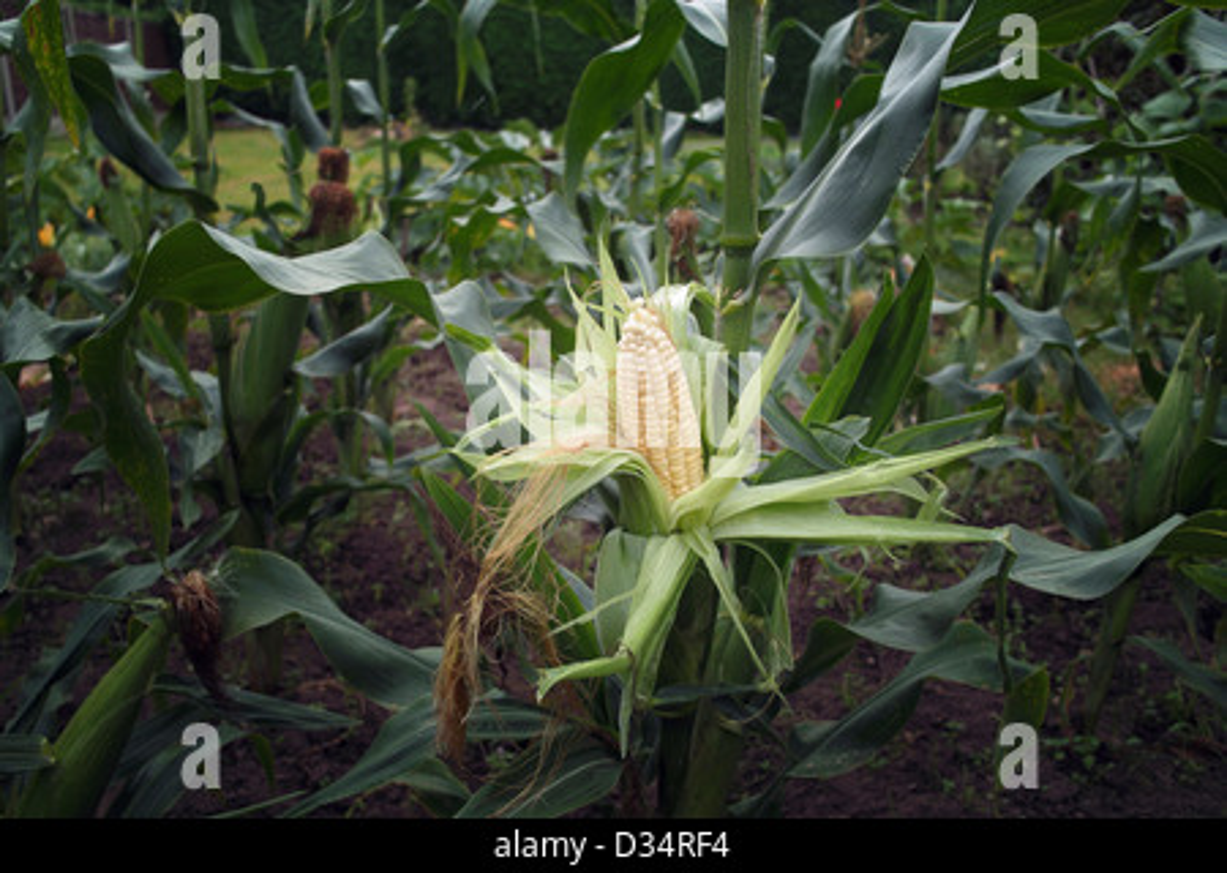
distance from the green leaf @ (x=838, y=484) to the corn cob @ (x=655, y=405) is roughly 145 mm
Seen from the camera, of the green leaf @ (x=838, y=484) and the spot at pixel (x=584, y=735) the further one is the spot at pixel (x=584, y=735).
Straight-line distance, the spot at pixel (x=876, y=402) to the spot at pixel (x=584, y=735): 398 mm.
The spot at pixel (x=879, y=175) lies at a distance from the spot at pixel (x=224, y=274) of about 516 mm.
